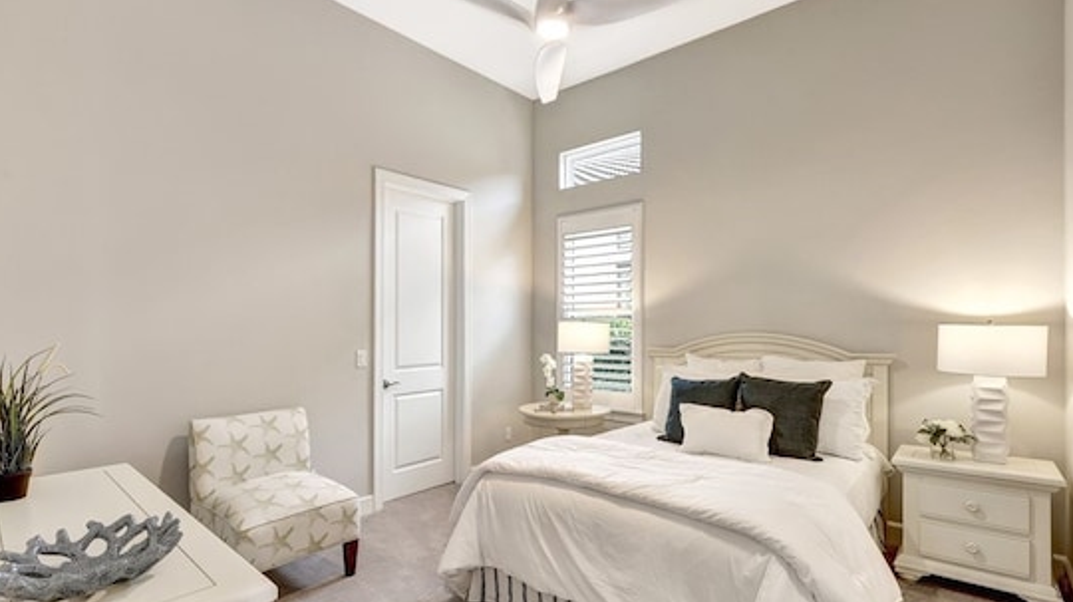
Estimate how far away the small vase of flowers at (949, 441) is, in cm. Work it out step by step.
Edges: (917, 438), (975, 438)
Physical span ≈ 31.0 cm
Span in the image = 975 - 917 = 58 px
Focal length ≈ 540 px
Distance from the camera = focal length · physical span / span in the image = 540 · 31.0 / 58 = 288.6 cm
